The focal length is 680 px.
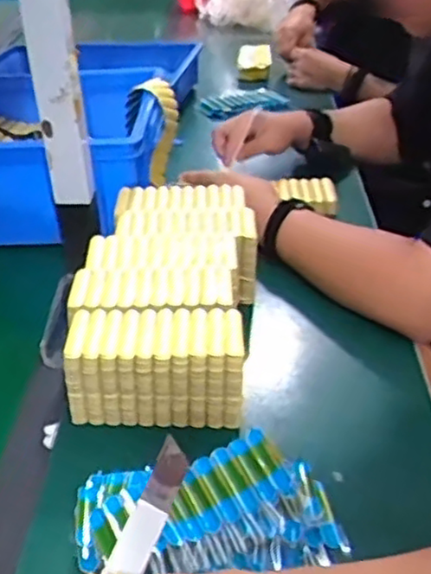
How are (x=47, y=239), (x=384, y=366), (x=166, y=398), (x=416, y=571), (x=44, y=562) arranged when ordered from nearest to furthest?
1. (x=416, y=571)
2. (x=44, y=562)
3. (x=166, y=398)
4. (x=384, y=366)
5. (x=47, y=239)

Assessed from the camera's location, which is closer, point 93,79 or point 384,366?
point 384,366

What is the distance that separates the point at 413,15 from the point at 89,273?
54.9 centimetres

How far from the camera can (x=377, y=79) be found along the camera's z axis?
4.687 feet

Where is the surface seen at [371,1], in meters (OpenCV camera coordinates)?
(0.192, -0.354, 0.868)

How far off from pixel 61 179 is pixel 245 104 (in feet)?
2.296

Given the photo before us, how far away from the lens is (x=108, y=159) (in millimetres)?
833

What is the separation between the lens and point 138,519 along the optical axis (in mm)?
344

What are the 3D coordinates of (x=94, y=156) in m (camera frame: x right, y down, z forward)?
(-0.149, -0.161, 0.829)

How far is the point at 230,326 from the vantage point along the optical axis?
0.609m

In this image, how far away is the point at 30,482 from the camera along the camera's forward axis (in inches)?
22.84

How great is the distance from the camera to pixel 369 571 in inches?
16.12

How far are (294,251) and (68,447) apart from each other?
0.361 metres

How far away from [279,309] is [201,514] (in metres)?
0.330

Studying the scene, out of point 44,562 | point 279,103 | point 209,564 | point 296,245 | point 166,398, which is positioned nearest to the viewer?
point 209,564

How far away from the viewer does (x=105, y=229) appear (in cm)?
83.2

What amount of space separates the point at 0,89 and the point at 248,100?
501mm

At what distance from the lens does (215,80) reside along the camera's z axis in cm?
213.4

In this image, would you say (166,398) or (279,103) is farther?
(279,103)

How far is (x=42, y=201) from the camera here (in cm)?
86.0

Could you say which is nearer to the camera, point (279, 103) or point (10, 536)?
point (10, 536)

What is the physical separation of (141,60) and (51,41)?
836 millimetres

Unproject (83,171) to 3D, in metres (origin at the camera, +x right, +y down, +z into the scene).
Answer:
(-0.149, -0.130, 0.761)
